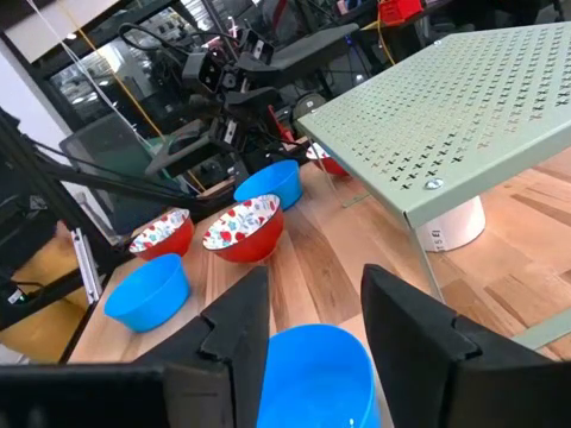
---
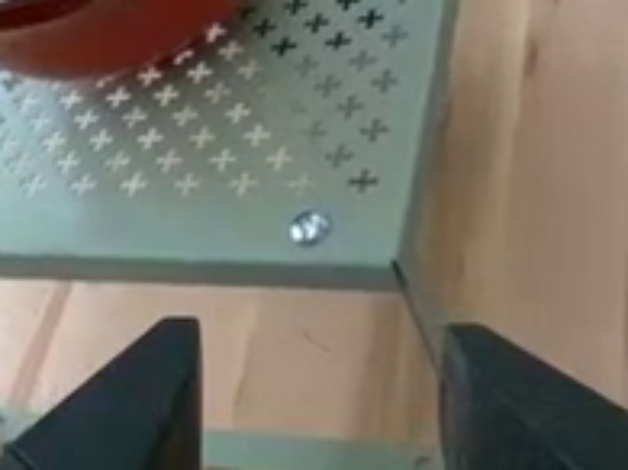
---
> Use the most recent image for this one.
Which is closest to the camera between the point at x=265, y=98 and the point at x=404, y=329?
point at x=265, y=98
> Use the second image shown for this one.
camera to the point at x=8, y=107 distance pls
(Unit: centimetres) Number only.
31.1
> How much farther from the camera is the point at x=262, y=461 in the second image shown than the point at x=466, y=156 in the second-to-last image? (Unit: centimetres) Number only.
16.2
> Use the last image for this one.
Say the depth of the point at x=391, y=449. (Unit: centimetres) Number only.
36.4
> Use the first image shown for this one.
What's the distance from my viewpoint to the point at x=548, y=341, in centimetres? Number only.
24.6
